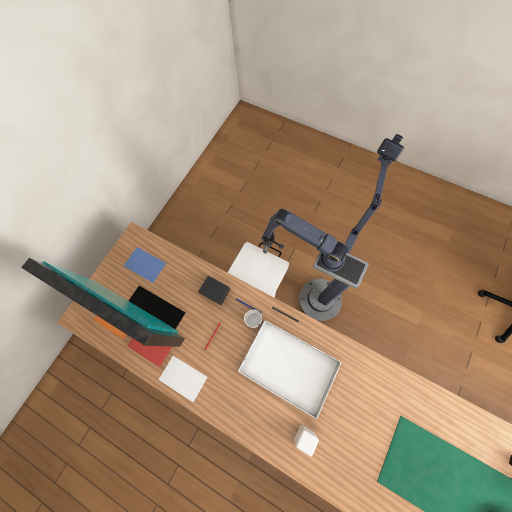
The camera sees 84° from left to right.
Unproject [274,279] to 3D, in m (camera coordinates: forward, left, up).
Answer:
(1.872, -0.123, -0.156)

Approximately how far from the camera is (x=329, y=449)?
1477mm

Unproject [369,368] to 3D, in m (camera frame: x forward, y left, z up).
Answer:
(1.591, -0.639, -0.634)

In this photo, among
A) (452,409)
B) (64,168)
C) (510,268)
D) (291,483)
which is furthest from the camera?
(510,268)

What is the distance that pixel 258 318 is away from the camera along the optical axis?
1.702 m

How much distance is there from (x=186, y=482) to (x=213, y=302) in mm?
1443

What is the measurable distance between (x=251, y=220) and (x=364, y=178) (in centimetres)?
120.9

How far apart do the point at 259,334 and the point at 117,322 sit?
0.836m

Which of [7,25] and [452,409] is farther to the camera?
[452,409]

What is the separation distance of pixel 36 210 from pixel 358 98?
101.90 inches

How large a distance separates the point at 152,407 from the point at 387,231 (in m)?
2.531

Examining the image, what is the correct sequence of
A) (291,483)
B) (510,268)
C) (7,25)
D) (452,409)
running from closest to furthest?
(7,25)
(452,409)
(291,483)
(510,268)

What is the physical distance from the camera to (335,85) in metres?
2.479

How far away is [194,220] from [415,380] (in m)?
2.168

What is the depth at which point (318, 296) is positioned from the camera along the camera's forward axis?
235.9cm

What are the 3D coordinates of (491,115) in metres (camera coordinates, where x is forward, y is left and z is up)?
(2.070, -1.726, 1.030)

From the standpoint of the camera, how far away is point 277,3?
213.6cm

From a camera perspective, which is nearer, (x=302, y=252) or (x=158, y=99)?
(x=158, y=99)

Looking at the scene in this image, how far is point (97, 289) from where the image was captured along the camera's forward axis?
4.179ft

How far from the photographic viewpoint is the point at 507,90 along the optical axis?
1.891 metres

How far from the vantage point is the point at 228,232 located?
2.700 metres

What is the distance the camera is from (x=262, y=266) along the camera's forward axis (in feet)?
6.248

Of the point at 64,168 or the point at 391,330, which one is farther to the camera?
the point at 391,330
